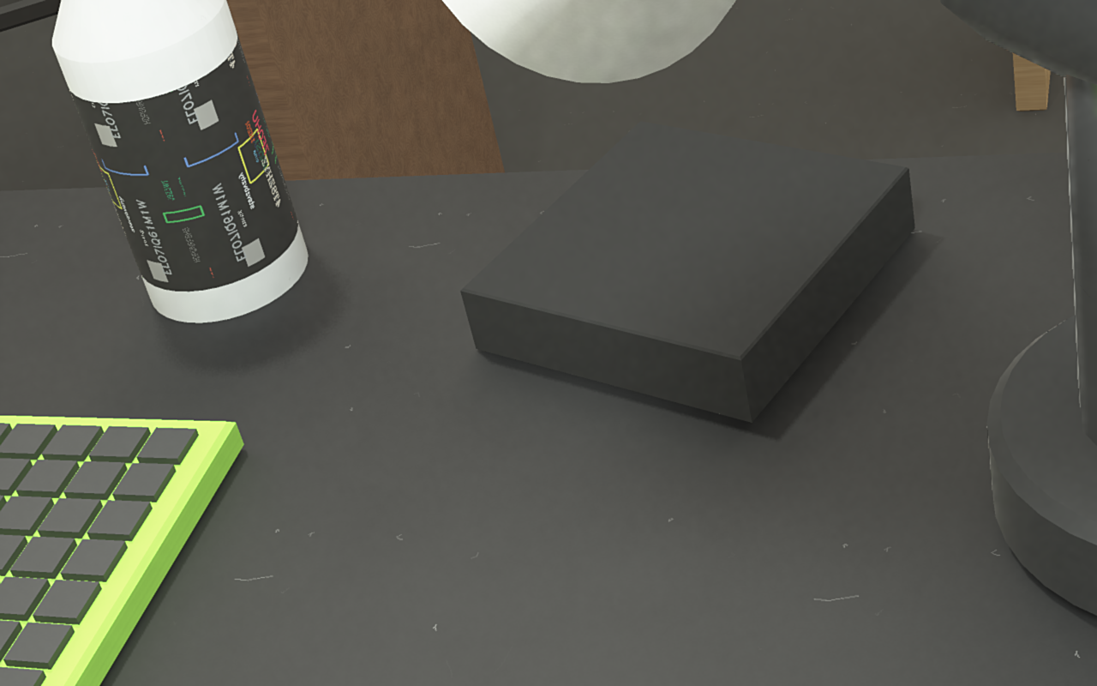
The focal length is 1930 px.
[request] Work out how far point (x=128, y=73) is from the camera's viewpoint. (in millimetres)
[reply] approx. 690 mm
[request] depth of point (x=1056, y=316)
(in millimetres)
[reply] approx. 652 mm
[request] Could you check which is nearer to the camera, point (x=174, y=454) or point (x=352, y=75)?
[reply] point (x=174, y=454)
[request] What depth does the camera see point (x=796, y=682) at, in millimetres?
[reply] approx. 543 mm
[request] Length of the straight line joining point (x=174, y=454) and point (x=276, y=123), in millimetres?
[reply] approx. 1207 mm
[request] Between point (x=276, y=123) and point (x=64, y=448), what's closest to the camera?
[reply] point (x=64, y=448)
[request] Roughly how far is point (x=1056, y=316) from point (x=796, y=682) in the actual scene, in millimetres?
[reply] approx. 182 mm
